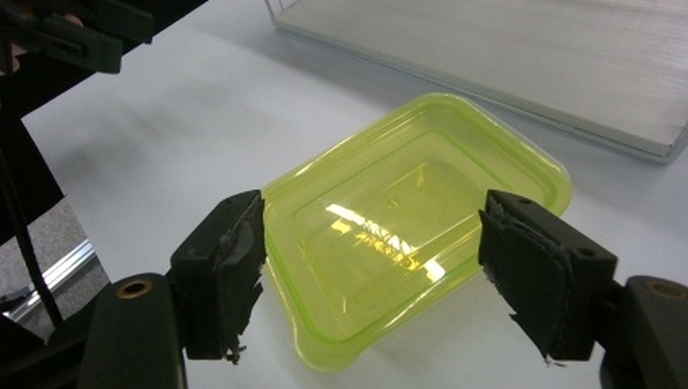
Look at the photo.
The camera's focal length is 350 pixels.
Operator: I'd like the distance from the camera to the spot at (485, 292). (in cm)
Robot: Approximately 19.9 cm.
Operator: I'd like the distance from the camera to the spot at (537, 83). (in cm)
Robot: Approximately 25.7 cm.
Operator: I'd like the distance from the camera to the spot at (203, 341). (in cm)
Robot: Approximately 7.3 cm.
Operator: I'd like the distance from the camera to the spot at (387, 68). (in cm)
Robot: Approximately 33.2 cm.
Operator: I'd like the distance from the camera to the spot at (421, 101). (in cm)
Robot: Approximately 22.4 cm.
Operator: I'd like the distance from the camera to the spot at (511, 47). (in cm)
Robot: Approximately 28.5 cm.
